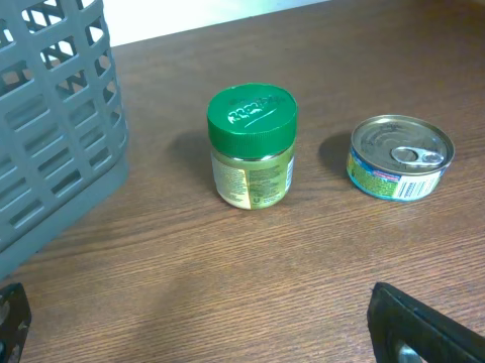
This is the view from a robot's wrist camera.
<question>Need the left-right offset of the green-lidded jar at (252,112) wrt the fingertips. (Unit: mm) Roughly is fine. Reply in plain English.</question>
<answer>36 mm right, more or less.</answer>
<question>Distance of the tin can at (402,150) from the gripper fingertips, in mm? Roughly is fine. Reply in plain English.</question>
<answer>That's about 243 mm.</answer>
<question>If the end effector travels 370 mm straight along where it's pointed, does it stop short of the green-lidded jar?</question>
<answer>No</answer>
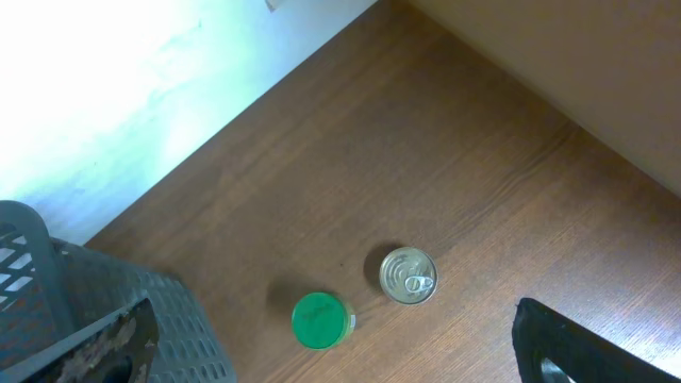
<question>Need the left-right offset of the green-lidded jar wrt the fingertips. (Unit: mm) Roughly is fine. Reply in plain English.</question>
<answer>19 mm left, more or less.</answer>
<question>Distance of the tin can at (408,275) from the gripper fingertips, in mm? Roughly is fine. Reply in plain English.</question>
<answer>That's about 382 mm.</answer>
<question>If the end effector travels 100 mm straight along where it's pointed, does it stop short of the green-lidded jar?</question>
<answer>Yes</answer>
